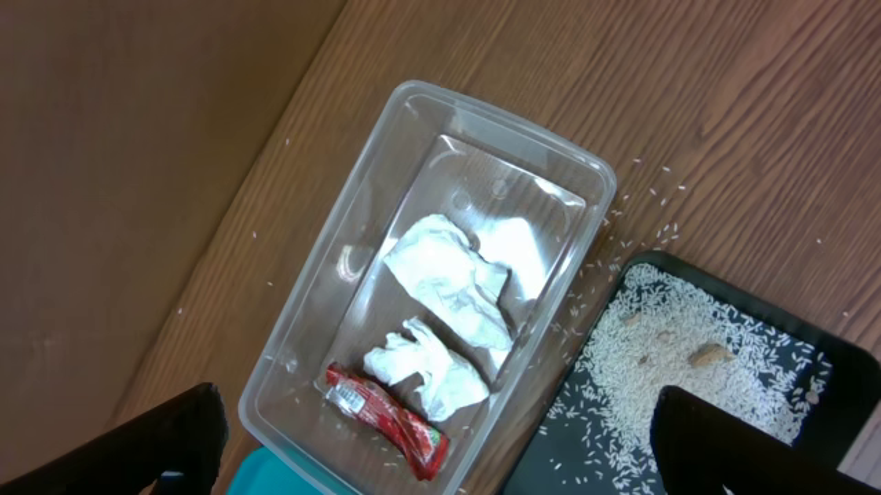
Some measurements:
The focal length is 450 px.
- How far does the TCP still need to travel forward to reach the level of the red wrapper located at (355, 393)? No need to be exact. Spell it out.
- twenty-five centimetres
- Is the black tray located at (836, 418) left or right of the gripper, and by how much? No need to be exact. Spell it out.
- right by thirty centimetres
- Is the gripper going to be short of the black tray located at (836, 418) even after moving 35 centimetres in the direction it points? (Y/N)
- N
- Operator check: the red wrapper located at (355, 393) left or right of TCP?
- left
